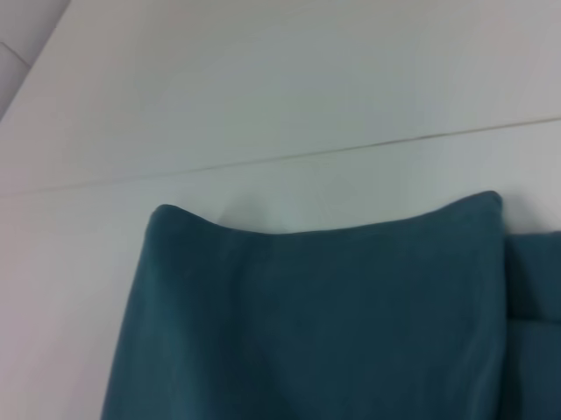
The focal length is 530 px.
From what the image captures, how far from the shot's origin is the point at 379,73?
38.2 centimetres

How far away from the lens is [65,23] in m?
0.776

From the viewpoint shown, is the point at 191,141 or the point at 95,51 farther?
the point at 95,51

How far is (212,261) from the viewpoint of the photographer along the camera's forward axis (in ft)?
1.136

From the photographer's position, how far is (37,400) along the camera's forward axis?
38.5cm

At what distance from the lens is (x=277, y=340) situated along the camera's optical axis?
0.302m

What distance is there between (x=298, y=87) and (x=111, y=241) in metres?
0.197

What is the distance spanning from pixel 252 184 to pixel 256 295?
9.4 centimetres

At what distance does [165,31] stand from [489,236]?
457mm

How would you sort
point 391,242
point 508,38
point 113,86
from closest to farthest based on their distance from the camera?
point 391,242 → point 508,38 → point 113,86

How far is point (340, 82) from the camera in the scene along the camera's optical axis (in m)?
0.398

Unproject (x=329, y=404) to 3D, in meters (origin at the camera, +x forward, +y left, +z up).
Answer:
(0.267, -0.022, -0.096)

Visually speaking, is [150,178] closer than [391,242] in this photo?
No

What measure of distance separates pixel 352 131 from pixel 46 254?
0.302m

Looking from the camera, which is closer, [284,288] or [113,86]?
[284,288]

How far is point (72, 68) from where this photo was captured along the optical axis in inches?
26.53

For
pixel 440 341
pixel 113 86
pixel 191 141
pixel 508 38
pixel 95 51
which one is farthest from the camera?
pixel 95 51

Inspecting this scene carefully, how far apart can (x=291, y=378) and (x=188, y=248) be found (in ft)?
0.379

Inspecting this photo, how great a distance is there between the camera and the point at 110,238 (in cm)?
44.2

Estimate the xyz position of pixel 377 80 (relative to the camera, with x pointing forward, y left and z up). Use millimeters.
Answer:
(378, -65, 93)

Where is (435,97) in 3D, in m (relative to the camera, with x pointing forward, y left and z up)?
(0.342, -0.096, 0.074)

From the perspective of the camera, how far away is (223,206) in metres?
0.391

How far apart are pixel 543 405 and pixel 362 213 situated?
5.62 inches
